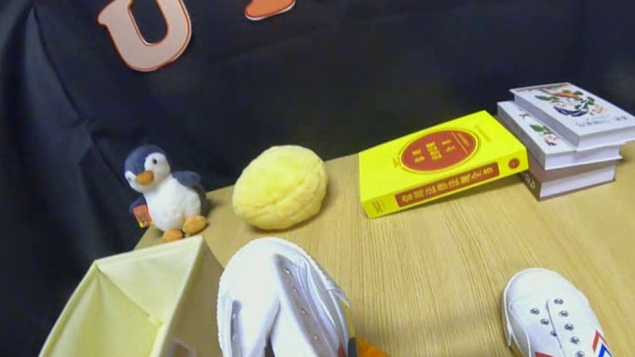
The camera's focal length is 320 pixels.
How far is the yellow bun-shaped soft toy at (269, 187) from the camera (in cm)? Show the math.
Actual size: about 14.8 cm
Endpoints: (234, 187), (325, 187)
Apparent size = 325 - 234 = 91 px
Distance from the camera = focal length * actual size / apparent size = 320 * 14.8 / 91 = 52.0 cm
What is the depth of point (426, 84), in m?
0.637
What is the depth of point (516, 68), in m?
0.571
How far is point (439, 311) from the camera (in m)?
0.321
